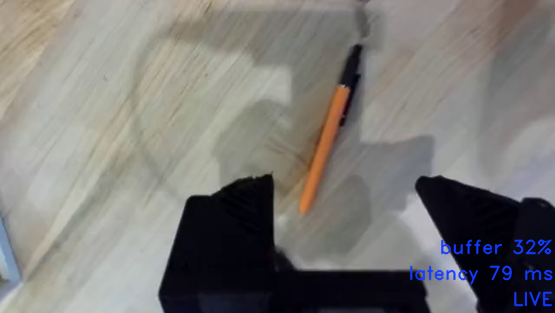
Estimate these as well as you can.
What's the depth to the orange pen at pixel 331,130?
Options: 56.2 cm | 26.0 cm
26.0 cm
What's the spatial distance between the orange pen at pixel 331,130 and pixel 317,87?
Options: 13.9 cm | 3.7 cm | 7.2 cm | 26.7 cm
3.7 cm
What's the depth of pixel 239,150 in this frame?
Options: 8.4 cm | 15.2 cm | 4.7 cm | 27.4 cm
27.4 cm
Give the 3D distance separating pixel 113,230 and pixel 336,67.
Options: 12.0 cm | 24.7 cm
24.7 cm
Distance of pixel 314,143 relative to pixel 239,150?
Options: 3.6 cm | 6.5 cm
6.5 cm
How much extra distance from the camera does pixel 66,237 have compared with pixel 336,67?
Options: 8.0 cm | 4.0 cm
4.0 cm
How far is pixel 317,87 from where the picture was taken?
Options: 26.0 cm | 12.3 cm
26.0 cm
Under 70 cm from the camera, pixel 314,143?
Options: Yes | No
Yes
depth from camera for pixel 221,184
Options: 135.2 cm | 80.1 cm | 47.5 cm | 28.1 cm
28.1 cm
